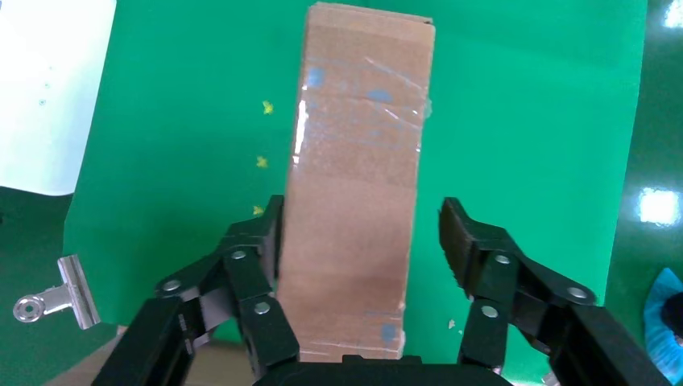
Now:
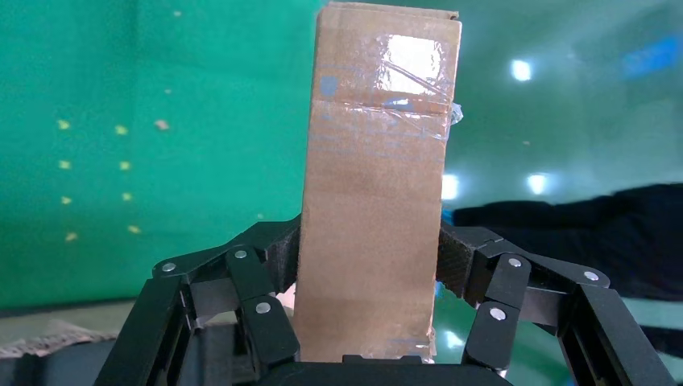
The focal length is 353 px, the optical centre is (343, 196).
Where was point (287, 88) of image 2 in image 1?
[547, 68]
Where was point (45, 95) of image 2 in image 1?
[226, 67]
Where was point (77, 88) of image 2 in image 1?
[262, 59]
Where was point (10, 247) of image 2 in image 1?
[171, 256]
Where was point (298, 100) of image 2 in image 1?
[563, 87]
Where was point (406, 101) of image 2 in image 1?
moved
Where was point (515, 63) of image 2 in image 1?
out of view
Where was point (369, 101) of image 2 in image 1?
moved
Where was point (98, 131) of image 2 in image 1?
[279, 118]
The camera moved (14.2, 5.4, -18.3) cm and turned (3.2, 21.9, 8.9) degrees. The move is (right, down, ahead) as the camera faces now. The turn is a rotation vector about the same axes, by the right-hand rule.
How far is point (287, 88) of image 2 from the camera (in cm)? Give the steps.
In image 1: (547, 68)
Lens distortion: small
With the camera's turn undone = (547, 68) rotated by (-3.2, -21.9, -8.9) degrees = (375, 87)
Shift in x = 375 - 287 = 88 px
Pixels from centre = 375 - 343 = 32 px
Depth = (focal length × move right - pixels from centre × move ahead) / shift = (353 × 14.2 - 32 × (-18.3)) / 88 = (5012.6 - (-585.6)) / 88 = 5598.2 / 88 = 63.6 cm
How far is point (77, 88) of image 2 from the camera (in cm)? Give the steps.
In image 1: (262, 59)
Lens distortion: small
With the camera's turn undone = (262, 59) rotated by (-3.2, -21.9, -8.9) degrees = (77, 85)
Shift in y = 85 - 88 = -3 px, too small to triangulate
Depth ≈ 50.0 cm
